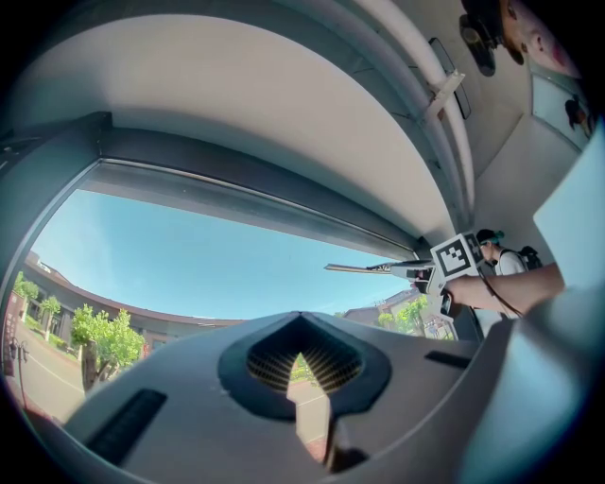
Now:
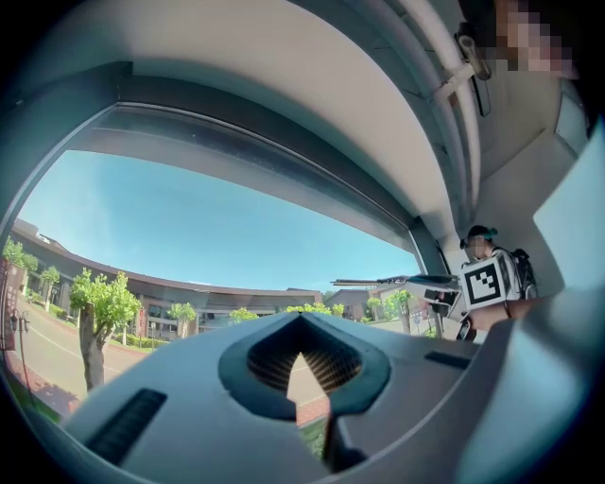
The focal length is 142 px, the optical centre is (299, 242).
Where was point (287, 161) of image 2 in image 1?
[284, 211]
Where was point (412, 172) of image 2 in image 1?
[411, 198]
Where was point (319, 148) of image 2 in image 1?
[315, 193]
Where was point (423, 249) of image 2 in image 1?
hidden
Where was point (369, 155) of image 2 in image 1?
[367, 191]
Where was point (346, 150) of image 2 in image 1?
[343, 190]
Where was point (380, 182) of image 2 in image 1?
[380, 214]
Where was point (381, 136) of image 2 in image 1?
[378, 170]
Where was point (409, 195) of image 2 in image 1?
[410, 219]
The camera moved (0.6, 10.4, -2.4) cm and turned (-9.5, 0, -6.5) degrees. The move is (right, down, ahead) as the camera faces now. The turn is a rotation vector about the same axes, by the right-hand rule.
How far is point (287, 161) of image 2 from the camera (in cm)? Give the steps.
In image 1: (284, 211)
Lens distortion: too large to triangulate
Estimated depth ≈ 45.1 cm
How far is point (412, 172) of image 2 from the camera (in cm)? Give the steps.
In image 1: (411, 198)
Lens distortion: too large to triangulate
Estimated depth ≈ 54.8 cm
